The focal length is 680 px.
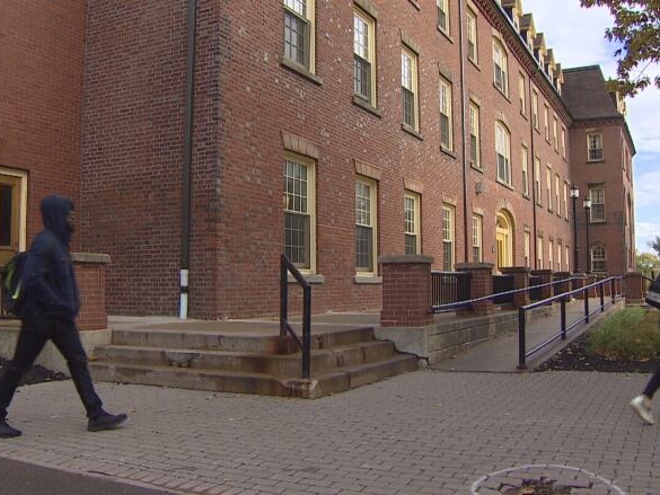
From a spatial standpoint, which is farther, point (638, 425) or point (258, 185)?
point (258, 185)

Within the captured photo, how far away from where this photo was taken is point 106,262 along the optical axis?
852 cm

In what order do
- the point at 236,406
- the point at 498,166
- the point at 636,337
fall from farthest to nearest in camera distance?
the point at 498,166
the point at 636,337
the point at 236,406

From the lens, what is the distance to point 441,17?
19379 millimetres

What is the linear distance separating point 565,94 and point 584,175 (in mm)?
6216

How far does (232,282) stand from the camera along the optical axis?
10.3 metres

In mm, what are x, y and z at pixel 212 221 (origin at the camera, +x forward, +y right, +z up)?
(10010, -1719, 381)

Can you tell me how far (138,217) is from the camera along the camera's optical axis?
35.3 feet

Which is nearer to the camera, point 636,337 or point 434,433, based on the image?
point 434,433

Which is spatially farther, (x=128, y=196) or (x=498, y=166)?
(x=498, y=166)

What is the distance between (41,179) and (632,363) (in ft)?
30.4

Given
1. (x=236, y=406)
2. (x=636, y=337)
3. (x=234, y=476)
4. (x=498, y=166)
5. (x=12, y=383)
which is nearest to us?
(x=234, y=476)

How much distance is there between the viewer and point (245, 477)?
4.46m

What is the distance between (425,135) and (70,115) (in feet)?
29.9

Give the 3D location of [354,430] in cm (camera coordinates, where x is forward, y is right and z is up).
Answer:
(573, 21, -154)

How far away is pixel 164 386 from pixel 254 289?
10.7 ft

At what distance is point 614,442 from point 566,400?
177cm

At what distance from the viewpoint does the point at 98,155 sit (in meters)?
11.4

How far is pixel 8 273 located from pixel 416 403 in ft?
13.1

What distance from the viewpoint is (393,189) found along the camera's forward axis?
15.5 m

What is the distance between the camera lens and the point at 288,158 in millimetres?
11972

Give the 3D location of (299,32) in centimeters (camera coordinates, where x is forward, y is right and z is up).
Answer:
(1259, -56, 398)

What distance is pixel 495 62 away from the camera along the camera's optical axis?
2445 centimetres
